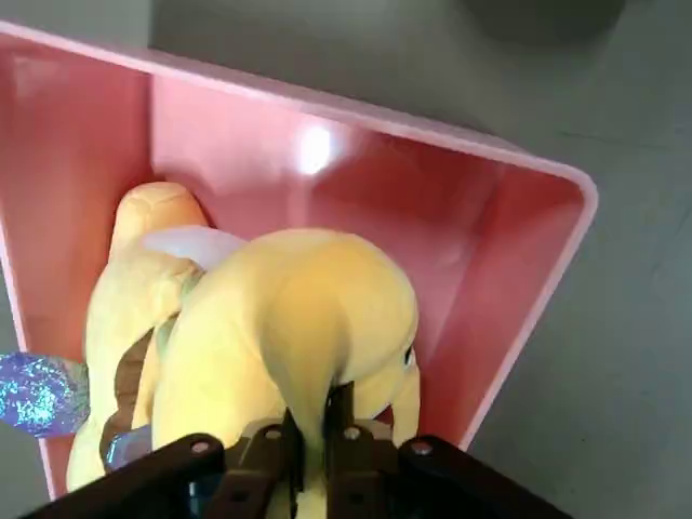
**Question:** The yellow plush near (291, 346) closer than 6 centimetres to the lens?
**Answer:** Nope

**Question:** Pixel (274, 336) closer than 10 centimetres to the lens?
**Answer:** Nope

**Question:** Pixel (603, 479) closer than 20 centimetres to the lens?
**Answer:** Nope

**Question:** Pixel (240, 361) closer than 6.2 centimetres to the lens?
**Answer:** Nope

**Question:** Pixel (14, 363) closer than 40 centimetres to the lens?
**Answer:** Yep

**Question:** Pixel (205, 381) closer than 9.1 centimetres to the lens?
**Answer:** Nope

